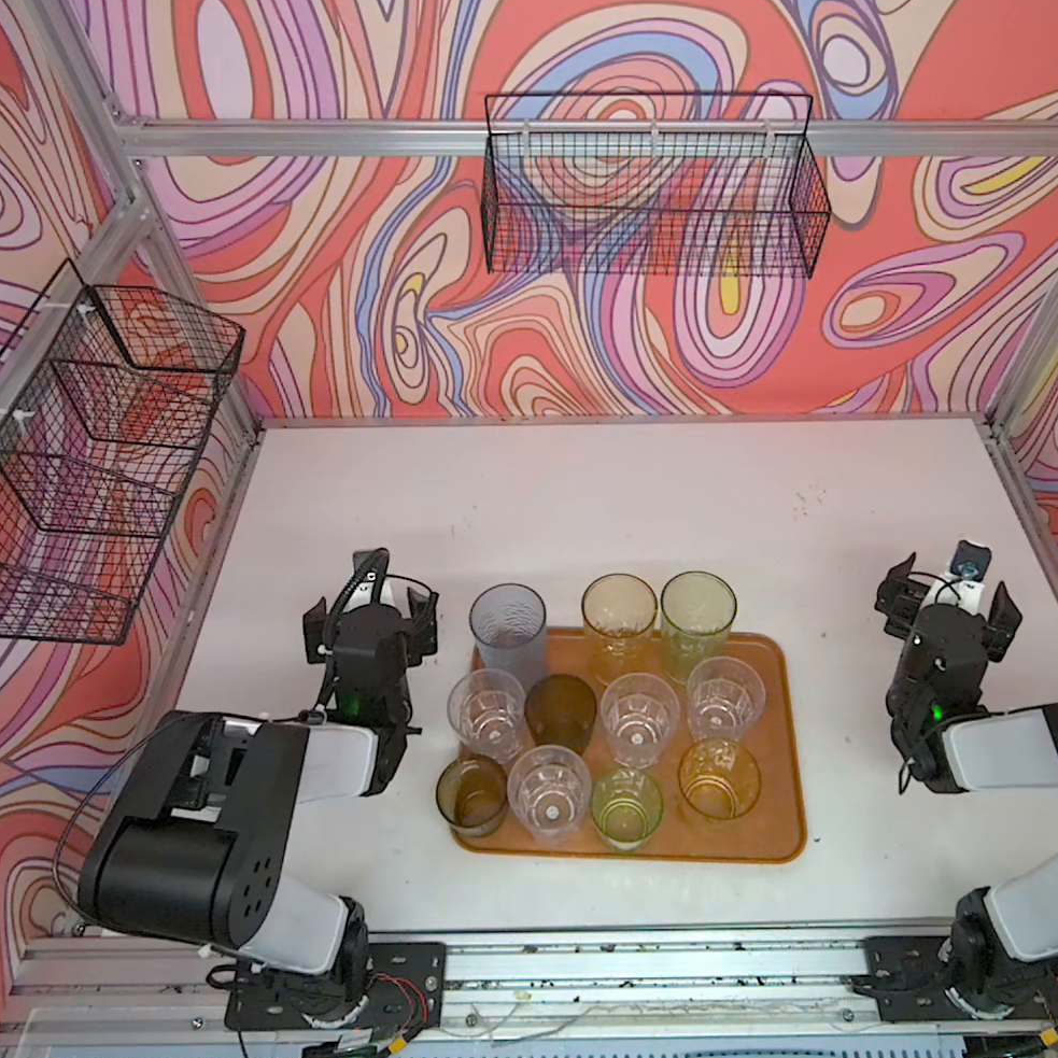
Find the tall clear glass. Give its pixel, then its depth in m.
(640, 717), 0.914 m
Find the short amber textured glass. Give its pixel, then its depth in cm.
(471, 791), 85.5 cm
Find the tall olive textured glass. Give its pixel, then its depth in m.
(561, 708), 0.853 m
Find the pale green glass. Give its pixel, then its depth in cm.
(629, 808), 85.5 cm
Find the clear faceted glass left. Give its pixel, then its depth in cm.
(485, 713), 91.3 cm
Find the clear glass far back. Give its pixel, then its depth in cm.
(725, 696), 91.6 cm
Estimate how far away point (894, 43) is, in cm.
86.8
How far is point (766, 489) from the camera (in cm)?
115.3
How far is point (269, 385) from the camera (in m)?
1.208
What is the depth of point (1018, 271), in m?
1.083
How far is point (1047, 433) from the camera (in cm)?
116.4
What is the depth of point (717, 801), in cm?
86.4
